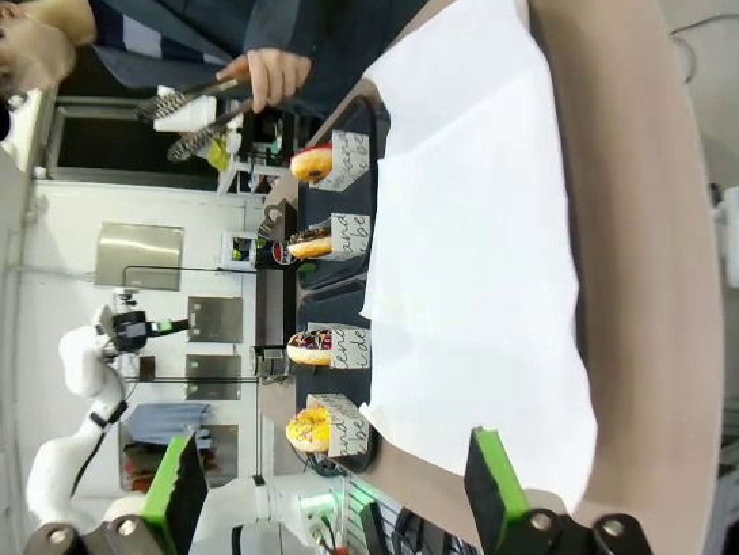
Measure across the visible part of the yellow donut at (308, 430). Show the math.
Actual size: about 5.6 cm
Edge pixels: (308, 409), (308, 451)
Apparent size = 451 - 409 = 42 px
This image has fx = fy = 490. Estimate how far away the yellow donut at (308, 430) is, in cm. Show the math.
Distance from the camera = focal length * actual size / apparent size = 490 * 5.6 / 42 = 65.3 cm
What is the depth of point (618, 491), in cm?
25.5
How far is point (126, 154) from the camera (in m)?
3.890
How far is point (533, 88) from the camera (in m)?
0.296
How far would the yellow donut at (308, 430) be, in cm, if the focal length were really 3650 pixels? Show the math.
Distance from the camera = focal length * actual size / apparent size = 3650 * 5.6 / 42 = 486.7 cm
